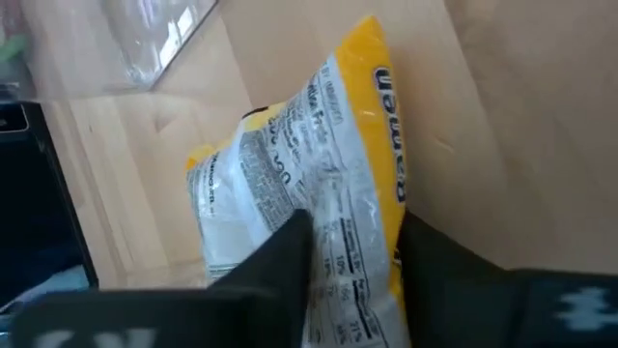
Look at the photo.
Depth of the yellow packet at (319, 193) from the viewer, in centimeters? about 9 centimeters
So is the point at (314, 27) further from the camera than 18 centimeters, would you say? no
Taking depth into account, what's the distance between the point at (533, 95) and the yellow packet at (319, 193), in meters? about 0.07 meters
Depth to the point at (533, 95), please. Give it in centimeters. about 9 centimeters
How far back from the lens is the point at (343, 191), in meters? about 0.08 meters
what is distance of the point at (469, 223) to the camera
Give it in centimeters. about 10 centimeters
